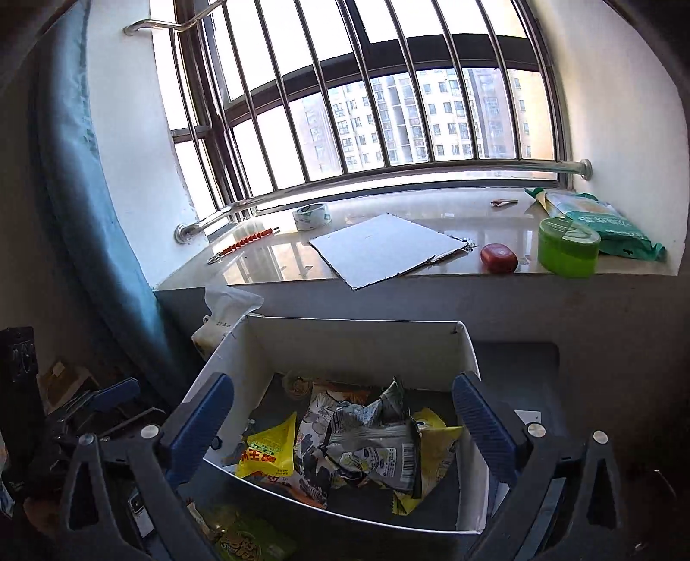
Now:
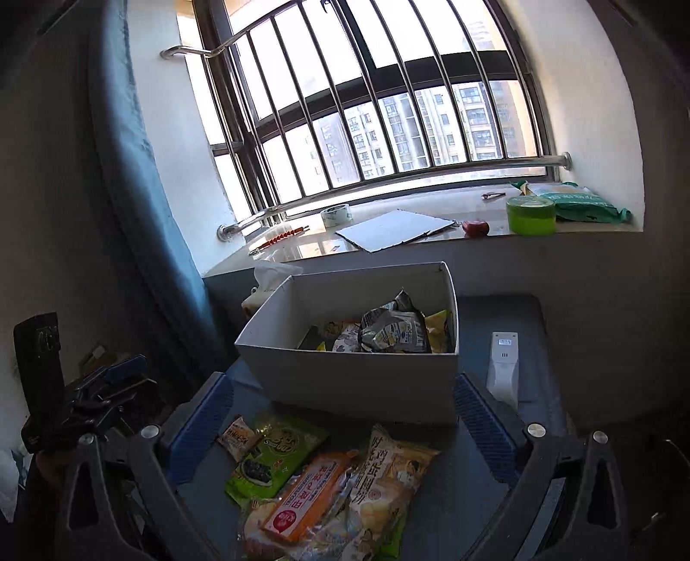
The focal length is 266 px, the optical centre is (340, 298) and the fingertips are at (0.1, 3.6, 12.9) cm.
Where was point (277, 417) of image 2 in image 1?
[234, 514]
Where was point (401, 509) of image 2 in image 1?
out of view
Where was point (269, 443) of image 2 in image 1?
[227, 548]
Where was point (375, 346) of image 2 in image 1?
[344, 468]
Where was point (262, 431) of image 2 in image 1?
[219, 528]
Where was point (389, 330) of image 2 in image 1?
[362, 455]
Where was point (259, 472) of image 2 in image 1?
out of view
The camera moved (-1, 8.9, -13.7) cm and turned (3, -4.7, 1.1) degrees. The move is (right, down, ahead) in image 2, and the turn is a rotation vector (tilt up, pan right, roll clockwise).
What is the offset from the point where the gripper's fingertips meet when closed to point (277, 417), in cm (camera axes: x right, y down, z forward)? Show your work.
Match in image 1: (234, 514)
Lens distortion: too large to triangulate
Depth by eye ~ 34.2 cm
Right of the camera ~ -8.9 cm
Down from the camera ~ 16.8 cm
Offset = (right, down, depth) - fingertips = (-8.9, 16.8, 34.2) - (0.1, 3.6, 12.9) = (-9.0, 13.2, 21.3) cm
Between the fingers? no
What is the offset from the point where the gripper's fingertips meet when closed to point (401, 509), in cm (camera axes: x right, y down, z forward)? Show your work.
Match in image 1: out of view, so can't triangulate
Depth by eye ~ 17.1 cm
Right of the camera ~ 5.2 cm
Down from the camera ~ 18.2 cm
Offset = (right, down, depth) - fingertips = (5.2, 18.2, 17.1) - (0.1, 3.6, 12.9) = (5.1, 14.6, 4.2) cm
Between the fingers? no
